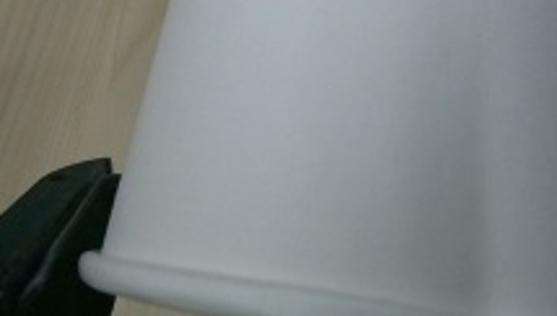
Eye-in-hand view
Say the depth of the spot at pixel column 22, row 247.
=> about 0.068 metres
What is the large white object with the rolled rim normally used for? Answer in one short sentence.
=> It is normally used for holding a drink.
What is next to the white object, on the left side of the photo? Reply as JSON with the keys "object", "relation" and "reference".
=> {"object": "dark gripper finger", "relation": "next to", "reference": "white object"}
How far off is the spot at pixel column 405, row 167 from whoever took this picture?
=> about 0.061 metres
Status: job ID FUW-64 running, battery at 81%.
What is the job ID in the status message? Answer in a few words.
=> FUW-64
Say the depth of the spot at pixel column 506, row 229.
=> about 0.062 metres
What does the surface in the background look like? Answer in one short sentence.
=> It is a light brown surface with a wood grain.
